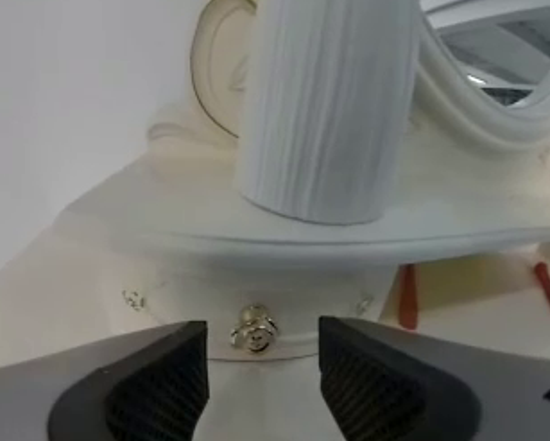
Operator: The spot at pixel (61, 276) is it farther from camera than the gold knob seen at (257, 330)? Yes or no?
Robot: Yes
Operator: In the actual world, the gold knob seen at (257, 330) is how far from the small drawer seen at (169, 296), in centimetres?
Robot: Around 4.7 centimeters.
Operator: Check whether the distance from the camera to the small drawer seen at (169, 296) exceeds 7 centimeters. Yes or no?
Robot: Yes
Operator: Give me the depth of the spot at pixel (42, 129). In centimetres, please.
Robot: About 20.6 centimeters from the camera.
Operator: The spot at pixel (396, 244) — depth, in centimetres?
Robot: Approximately 12.1 centimeters.
